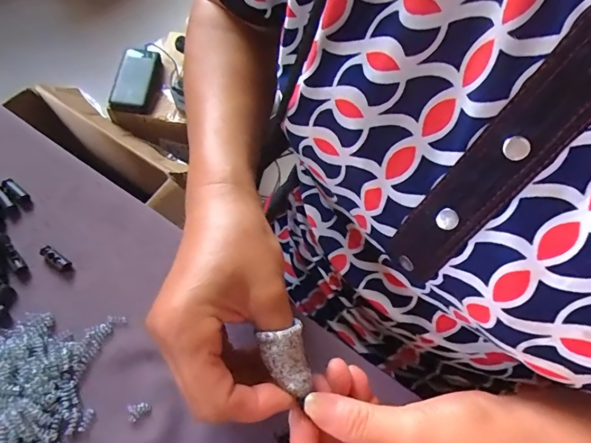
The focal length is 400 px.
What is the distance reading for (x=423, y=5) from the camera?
6.83 inches

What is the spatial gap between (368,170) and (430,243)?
0.163 feet

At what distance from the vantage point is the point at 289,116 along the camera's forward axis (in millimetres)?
244

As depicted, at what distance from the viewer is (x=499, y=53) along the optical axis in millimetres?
161

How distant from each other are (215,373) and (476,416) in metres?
0.126

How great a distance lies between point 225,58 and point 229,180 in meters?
0.116

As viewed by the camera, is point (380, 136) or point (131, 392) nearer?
point (380, 136)

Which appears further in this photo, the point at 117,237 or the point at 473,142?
the point at 117,237

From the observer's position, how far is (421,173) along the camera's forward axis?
0.200 metres

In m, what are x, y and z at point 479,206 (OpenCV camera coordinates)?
(0.085, -0.007, 0.185)

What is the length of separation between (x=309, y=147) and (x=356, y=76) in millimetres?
52

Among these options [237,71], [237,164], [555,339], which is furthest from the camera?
[237,71]

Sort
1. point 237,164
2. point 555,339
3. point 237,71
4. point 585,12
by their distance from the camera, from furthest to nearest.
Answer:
1. point 237,71
2. point 237,164
3. point 555,339
4. point 585,12

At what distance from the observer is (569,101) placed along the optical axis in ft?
0.507

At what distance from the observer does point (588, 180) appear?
16.1 cm

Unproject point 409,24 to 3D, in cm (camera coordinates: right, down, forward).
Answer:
(5.1, -8.8, 17.9)

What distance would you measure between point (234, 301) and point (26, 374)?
0.523ft

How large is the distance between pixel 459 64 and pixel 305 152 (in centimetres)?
10.1

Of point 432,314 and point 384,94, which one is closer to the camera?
point 384,94

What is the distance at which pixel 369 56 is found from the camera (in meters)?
0.196

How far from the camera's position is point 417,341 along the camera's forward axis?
0.275m

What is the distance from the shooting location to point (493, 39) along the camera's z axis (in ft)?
0.533

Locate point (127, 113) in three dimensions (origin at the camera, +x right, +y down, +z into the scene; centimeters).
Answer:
(-34.1, -21.8, 81.0)
